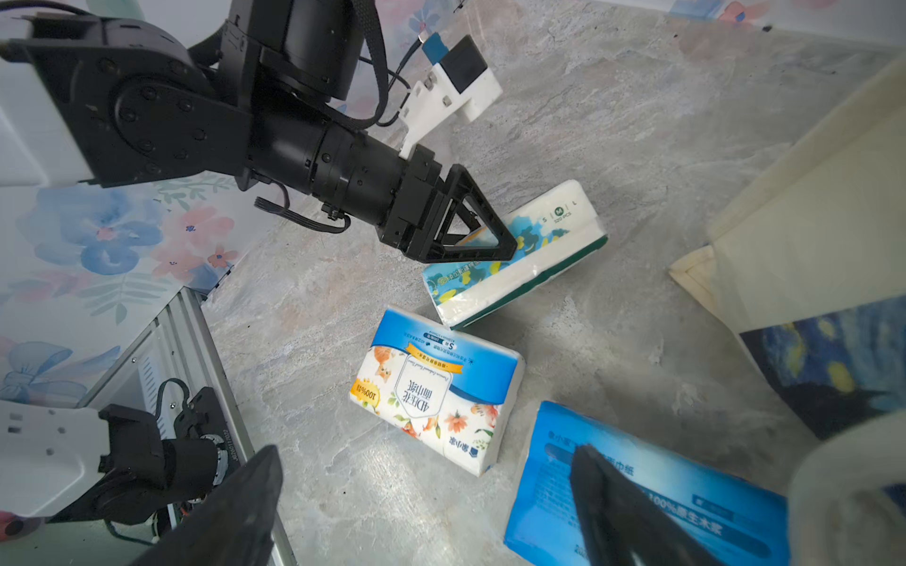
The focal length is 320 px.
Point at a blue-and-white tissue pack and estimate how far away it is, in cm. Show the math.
Pixel: (555, 227)
Opposite edges: (433, 300), (594, 209)
Size in the image = sqrt((594 - 433)**2 + (300 - 209)**2) = 185 px
Real size ~ 14.5 cm
Depth = focal length * real size / size in the image = 320 * 14.5 / 185 = 25.1 cm
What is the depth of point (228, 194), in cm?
52.6
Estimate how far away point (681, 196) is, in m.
0.312
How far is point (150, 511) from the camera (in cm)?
32.9
